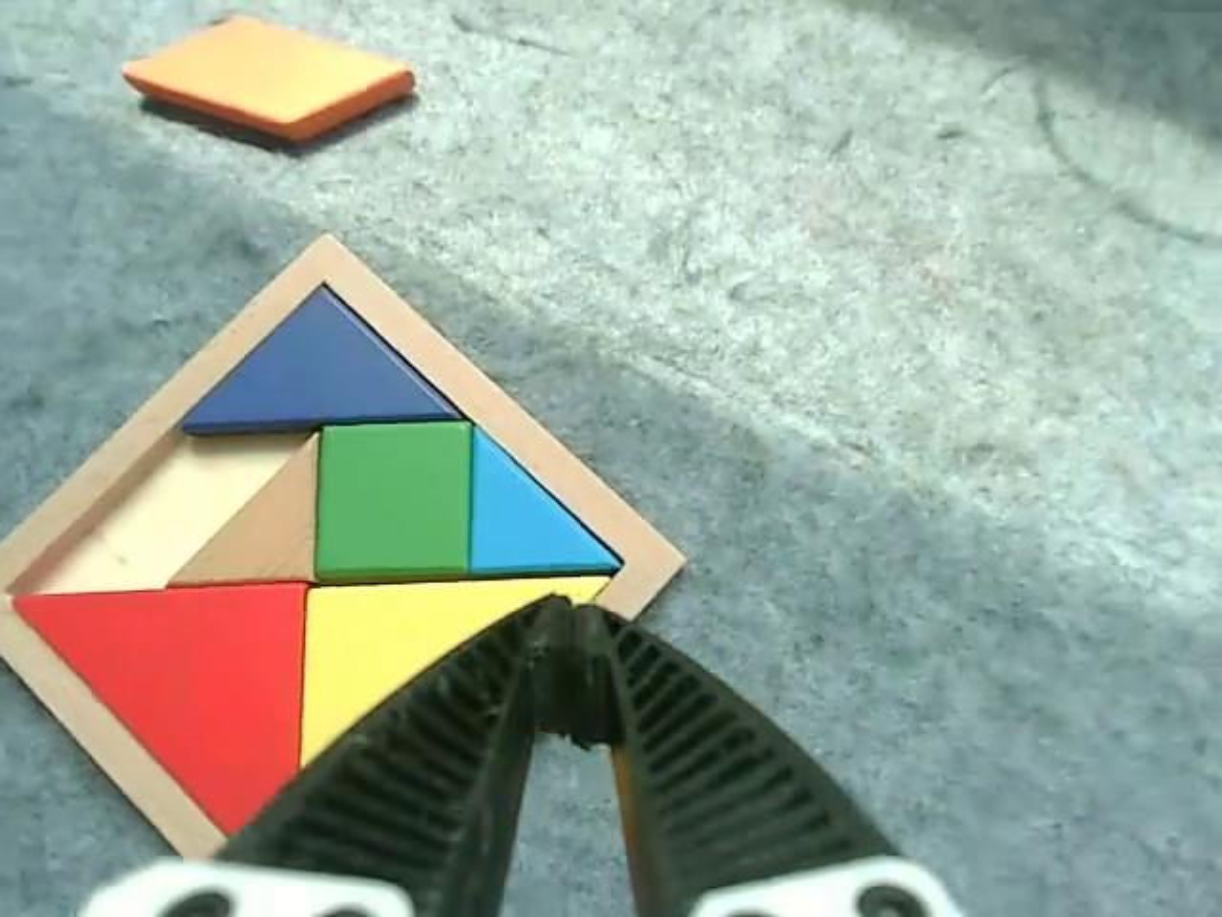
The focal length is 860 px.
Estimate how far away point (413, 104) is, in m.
0.23
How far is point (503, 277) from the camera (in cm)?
21.7
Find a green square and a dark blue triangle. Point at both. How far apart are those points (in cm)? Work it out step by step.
Green square: at (392, 478), depth ≈ 19.8 cm
Dark blue triangle: at (319, 371), depth ≈ 20.5 cm
Gap across the image ≈ 3.2 cm
Depth gap = 20.5 - 19.8 = 0.7 cm
Total distance = √(gap across the image² + depth gap²) = √(3.2² + 0.7²) = 3.3 cm
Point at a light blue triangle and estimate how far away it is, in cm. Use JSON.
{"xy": [524, 533], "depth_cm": 19.5}
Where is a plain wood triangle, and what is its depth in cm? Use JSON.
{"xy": [264, 545], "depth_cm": 19.8}
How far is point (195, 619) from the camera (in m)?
0.19
